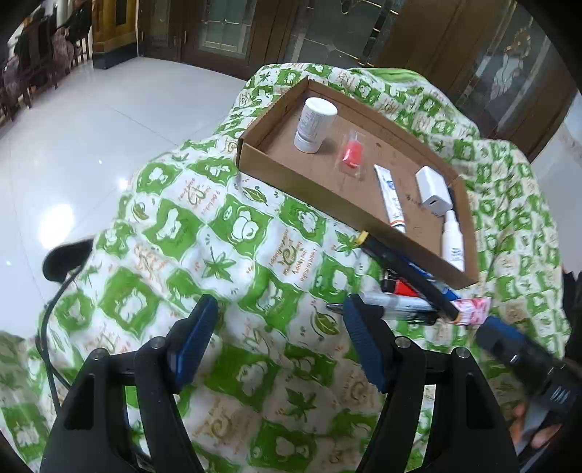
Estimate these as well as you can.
I want the depth gap: how far behind the green-and-white patterned cloth at (203, 255) is the silver-and-black marker at (393, 306)?

about 0.9 inches

How much is the distance from the white cylindrical bottle at (313, 126) to the point at (433, 325)?

about 9.2 inches

Does the camera see the white cylindrical bottle at (313, 126) from a shorter distance than the white charger block at (433, 191)?

yes

how far away is the white ointment tube at (391, 198) from the white spray bottle at (453, 242)

about 3.8 inches

The green-and-white patterned cloth at (203, 255) to the silver-and-black marker at (393, 306), how far?

about 6.2 inches

Find the depth of the white ointment tube at (391, 198).

about 8.6 inches

Is the separation between the white spray bottle at (453, 242) and the camera under 14 inches?

yes

